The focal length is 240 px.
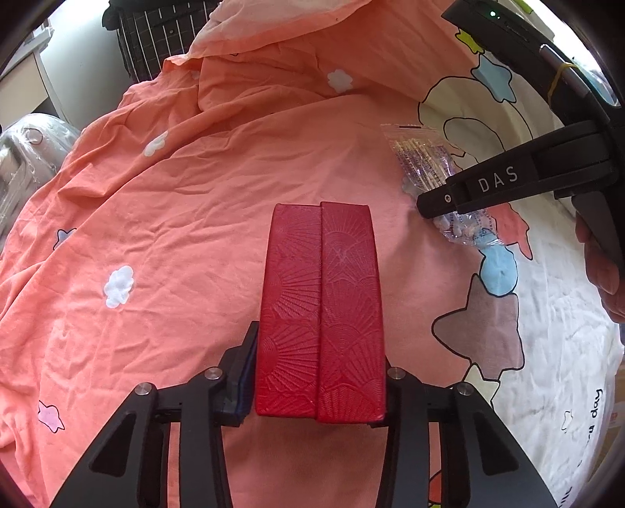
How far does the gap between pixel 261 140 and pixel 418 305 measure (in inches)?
7.01

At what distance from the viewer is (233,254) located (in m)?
0.145

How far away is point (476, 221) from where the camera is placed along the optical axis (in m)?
0.144

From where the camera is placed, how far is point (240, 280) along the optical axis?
138mm

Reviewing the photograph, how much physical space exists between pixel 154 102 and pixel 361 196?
0.811ft

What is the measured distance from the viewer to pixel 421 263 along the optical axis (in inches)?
5.81

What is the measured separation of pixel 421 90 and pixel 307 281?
0.274 meters

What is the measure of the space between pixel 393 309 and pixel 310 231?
8.1cm

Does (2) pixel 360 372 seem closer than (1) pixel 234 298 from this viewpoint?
Yes

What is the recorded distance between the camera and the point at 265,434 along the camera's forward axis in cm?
10.1

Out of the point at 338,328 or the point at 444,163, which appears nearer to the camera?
the point at 338,328

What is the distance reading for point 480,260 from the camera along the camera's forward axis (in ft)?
0.496

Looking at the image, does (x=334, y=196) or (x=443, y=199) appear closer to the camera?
(x=443, y=199)

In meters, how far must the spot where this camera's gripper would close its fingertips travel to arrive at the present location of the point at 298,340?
0.062

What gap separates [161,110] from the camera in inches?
7.42

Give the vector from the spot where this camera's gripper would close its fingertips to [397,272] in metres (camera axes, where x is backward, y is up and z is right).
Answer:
(-0.014, 0.032, 0.060)

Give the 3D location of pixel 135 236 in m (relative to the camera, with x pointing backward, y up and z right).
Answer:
(-0.148, 0.023, -0.126)

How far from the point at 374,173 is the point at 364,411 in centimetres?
17.3

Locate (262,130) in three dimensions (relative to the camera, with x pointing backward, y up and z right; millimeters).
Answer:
(-185, 120, -36)

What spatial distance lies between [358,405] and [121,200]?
0.699ft

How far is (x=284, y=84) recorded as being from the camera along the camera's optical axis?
206 millimetres

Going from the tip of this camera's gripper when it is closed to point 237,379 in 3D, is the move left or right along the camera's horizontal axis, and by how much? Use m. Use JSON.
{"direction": "left", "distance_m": 0.022}

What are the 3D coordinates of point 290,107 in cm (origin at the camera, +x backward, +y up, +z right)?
(-20.3, 16.1, -1.3)

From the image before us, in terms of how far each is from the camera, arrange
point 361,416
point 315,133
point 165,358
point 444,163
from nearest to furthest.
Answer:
point 361,416, point 165,358, point 444,163, point 315,133

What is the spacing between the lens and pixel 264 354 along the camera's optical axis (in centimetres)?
6.9

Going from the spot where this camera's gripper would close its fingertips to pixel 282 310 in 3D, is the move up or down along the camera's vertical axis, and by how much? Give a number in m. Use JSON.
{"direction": "up", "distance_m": 0.022}

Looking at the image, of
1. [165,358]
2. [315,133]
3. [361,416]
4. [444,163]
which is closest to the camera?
[361,416]
